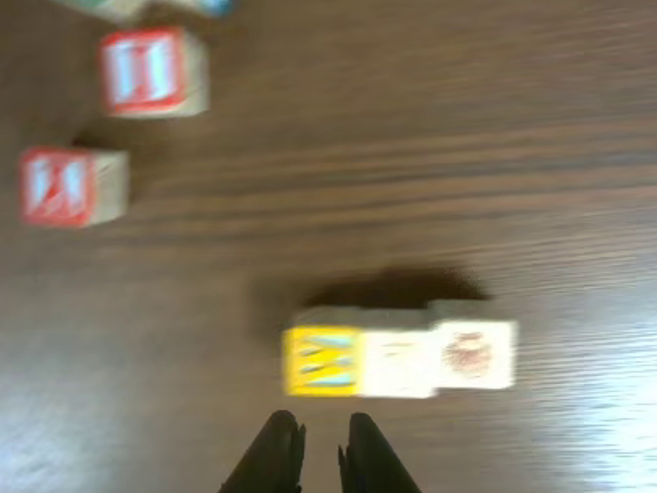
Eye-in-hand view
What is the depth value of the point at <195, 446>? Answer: 265 mm.
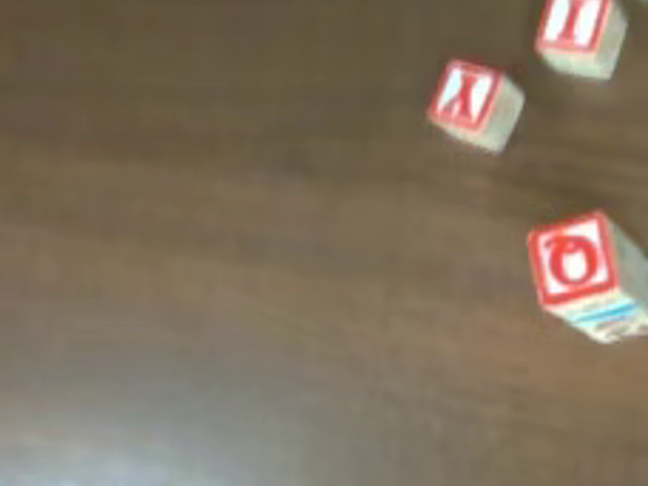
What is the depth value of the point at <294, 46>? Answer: 528 mm.
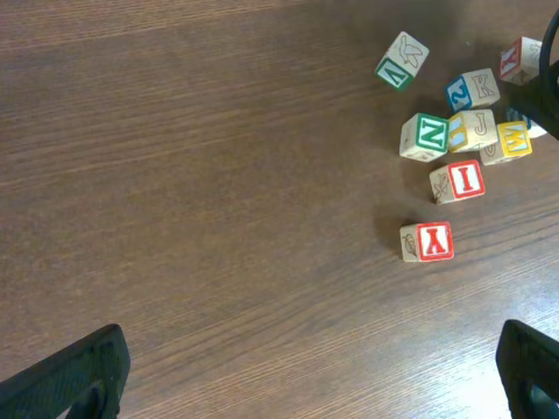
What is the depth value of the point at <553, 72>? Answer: 274 mm.
